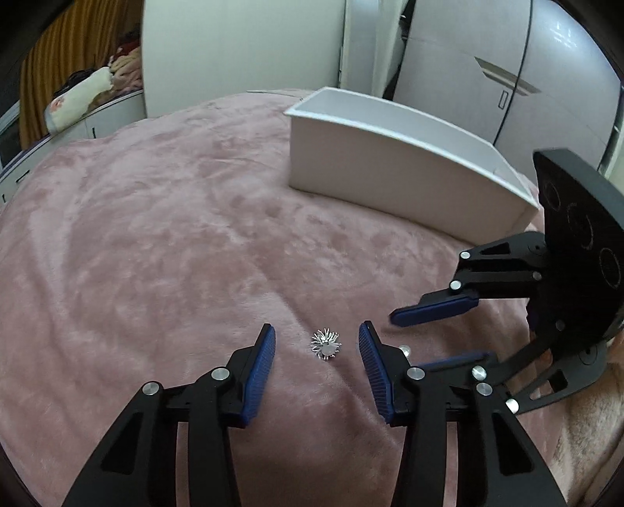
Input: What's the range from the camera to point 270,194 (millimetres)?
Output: roughly 246 millimetres
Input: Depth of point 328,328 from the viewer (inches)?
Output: roughly 6.3 inches
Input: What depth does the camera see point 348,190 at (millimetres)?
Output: roughly 256 millimetres
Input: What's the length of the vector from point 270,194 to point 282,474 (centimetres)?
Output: roughly 24.4 centimetres
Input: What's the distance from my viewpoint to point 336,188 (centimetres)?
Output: roughly 25.8 centimetres
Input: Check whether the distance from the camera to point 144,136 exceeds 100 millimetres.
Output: yes
